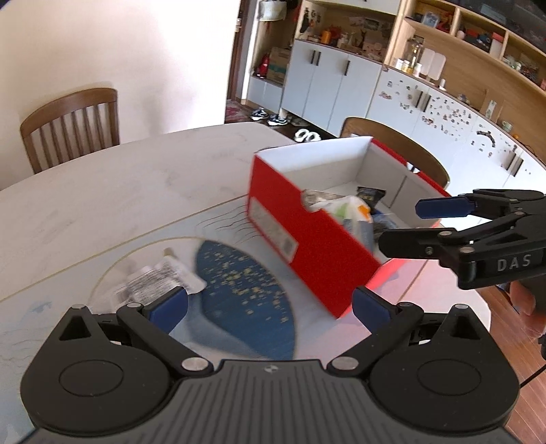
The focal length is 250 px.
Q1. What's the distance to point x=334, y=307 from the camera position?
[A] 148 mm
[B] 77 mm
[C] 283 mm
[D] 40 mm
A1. C

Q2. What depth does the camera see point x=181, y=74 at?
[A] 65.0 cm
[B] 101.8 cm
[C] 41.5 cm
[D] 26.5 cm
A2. B

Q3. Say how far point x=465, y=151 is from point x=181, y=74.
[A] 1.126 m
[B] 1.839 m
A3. B

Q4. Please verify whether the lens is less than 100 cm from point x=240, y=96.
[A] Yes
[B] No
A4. B

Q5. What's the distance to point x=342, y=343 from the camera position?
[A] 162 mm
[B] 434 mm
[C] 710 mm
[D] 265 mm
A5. D

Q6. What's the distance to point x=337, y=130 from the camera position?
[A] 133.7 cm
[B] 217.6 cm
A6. B

